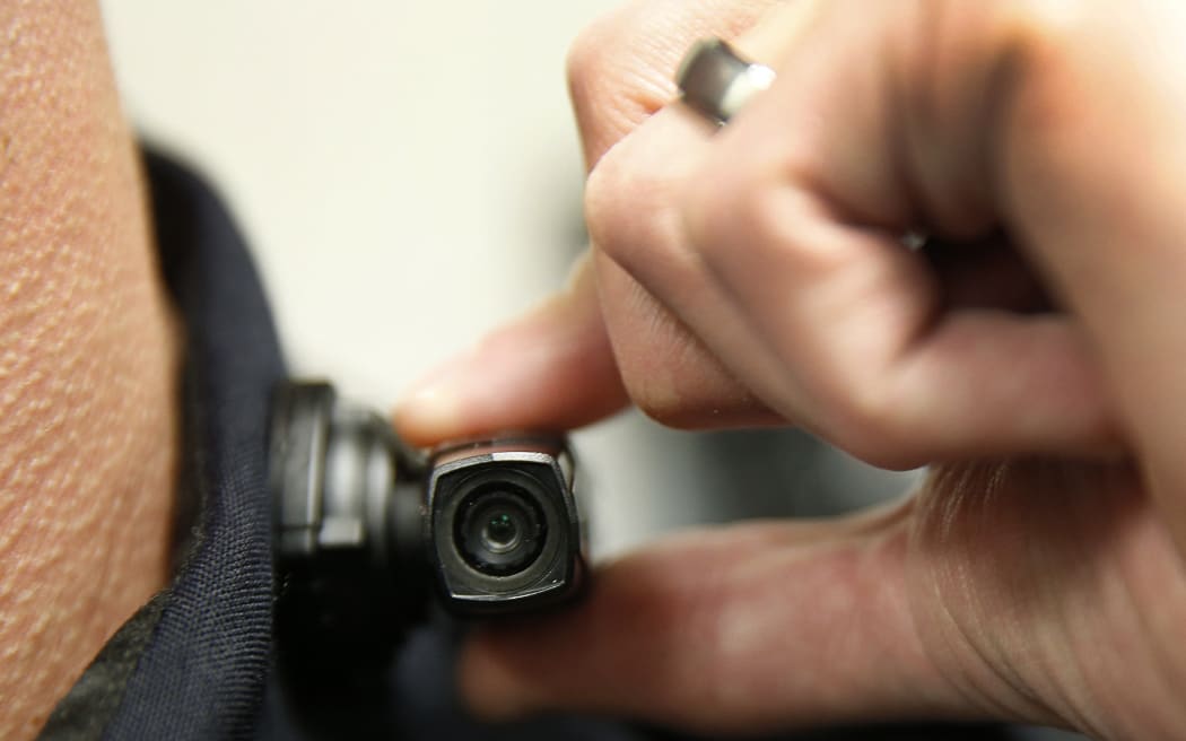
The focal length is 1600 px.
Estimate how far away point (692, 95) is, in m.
0.18
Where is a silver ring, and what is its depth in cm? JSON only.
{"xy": [720, 79], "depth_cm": 18.1}
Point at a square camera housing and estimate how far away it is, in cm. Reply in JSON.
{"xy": [505, 525], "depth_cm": 20.5}
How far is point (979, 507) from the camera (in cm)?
20.1
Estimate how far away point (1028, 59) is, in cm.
15.6
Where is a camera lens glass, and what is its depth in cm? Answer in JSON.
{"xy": [499, 530], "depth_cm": 20.5}
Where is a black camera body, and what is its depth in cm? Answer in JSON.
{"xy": [408, 528], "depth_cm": 22.4}
